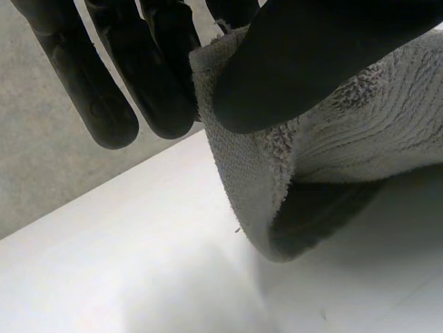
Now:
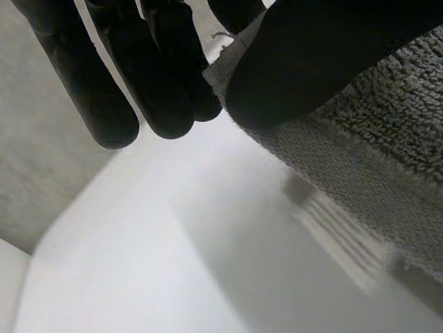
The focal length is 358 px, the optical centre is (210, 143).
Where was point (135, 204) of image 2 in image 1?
[46, 260]
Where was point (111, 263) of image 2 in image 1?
[6, 303]
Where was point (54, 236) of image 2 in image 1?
out of view
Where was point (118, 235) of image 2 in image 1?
[22, 282]
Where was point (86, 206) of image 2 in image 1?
[9, 248]
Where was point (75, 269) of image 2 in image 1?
out of view
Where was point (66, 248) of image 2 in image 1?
out of view
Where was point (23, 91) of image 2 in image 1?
out of view
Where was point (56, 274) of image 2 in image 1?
out of view
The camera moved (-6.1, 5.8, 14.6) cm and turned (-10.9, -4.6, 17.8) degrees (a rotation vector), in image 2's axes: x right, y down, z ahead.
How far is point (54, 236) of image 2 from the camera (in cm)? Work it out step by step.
In image 1: out of view, so can't triangulate
Depth ≈ 50.8 cm
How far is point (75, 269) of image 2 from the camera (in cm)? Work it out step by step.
In image 1: out of view, so can't triangulate
Depth ≈ 40.2 cm
